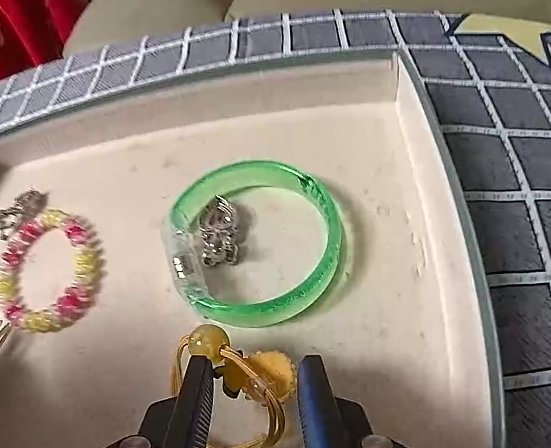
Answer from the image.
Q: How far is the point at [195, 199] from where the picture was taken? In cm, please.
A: Close to 18.1 centimetres.
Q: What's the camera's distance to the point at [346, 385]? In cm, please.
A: 13.7 centimetres or so.
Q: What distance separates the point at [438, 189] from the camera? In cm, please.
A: It's about 15.5 centimetres away.
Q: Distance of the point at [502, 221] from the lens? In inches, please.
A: Estimated at 6.5 inches.
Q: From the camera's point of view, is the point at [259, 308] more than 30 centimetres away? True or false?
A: false
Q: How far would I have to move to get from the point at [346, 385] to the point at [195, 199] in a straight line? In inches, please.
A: Roughly 4.0 inches in a straight line.
